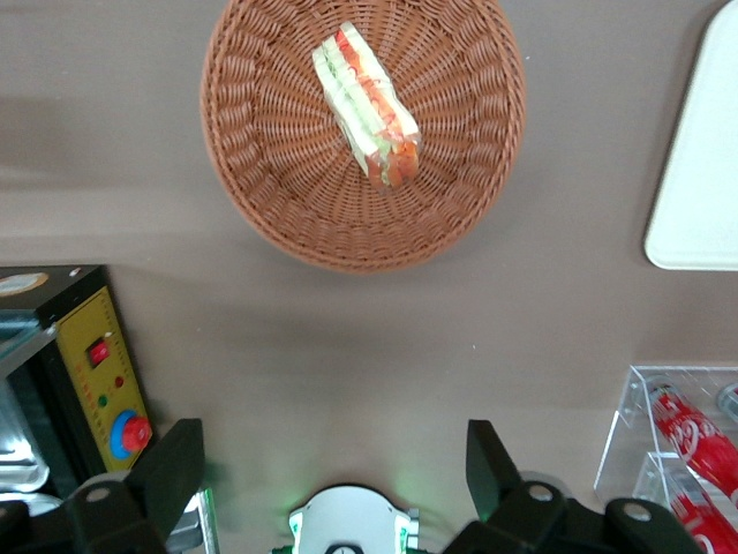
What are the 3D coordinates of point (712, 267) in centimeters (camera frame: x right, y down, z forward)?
(38.8, -1.8, 50.8)

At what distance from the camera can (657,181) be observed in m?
0.472

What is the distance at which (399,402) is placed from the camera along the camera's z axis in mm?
603

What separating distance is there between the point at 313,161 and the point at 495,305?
0.270 metres

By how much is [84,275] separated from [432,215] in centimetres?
38.7

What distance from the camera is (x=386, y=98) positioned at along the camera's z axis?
0.346 meters

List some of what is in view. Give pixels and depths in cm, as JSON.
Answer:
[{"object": "sandwich", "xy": [366, 104], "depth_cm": 35.1}]

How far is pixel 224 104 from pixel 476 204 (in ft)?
0.833

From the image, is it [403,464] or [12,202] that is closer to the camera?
[12,202]

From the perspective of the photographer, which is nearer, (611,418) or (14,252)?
(14,252)

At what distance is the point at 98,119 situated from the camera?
0.459 metres

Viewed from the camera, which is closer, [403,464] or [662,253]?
[662,253]

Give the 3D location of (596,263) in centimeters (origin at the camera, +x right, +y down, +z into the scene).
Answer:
(25.8, -2.2, 51.2)

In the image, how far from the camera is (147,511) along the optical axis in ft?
0.369

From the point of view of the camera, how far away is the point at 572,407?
599 millimetres

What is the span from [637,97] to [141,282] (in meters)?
0.577

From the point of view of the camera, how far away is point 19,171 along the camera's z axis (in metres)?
0.483

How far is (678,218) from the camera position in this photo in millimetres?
486
